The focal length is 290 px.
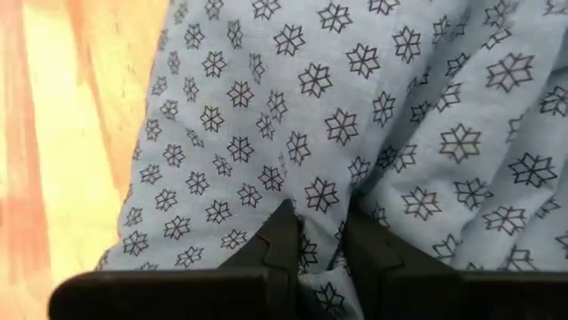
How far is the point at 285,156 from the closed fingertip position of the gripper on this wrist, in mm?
27

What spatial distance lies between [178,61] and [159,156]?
0.042 m

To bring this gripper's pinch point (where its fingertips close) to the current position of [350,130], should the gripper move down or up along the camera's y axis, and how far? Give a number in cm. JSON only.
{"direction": "up", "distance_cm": 2.8}

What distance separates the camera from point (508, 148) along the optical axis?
0.082 metres

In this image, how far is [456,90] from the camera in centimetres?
8.9

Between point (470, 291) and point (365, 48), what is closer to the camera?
point (470, 291)

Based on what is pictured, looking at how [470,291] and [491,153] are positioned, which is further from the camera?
[491,153]

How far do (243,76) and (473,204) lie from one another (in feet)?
0.286

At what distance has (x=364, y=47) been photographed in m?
0.086

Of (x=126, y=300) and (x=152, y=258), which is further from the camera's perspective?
(x=152, y=258)

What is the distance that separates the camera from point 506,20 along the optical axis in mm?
90

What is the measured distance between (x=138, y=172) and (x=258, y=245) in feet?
0.262

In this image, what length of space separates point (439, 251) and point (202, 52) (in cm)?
11.1

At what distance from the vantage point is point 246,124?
10.9 cm

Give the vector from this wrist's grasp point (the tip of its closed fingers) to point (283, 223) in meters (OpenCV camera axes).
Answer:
(-0.011, -0.001, -0.028)

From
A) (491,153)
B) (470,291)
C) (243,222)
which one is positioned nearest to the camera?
(470,291)

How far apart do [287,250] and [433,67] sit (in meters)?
0.078

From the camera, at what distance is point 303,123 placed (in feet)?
0.299

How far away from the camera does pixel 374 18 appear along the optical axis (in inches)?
3.38

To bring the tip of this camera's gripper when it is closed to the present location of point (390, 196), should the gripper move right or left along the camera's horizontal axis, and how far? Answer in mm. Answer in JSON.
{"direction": "right", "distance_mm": 21}

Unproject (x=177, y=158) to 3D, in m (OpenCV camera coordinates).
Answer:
(-0.046, -0.001, 0.122)

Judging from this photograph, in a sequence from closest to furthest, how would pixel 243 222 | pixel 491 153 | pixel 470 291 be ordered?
pixel 470 291 → pixel 491 153 → pixel 243 222

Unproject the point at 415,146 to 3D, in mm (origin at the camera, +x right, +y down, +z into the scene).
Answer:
(40, -5, 88)

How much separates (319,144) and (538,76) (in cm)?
6.7

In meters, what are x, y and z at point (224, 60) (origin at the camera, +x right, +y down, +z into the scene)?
(-0.024, -0.039, 0.112)

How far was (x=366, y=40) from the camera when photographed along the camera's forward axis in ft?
0.282

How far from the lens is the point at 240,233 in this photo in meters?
0.105
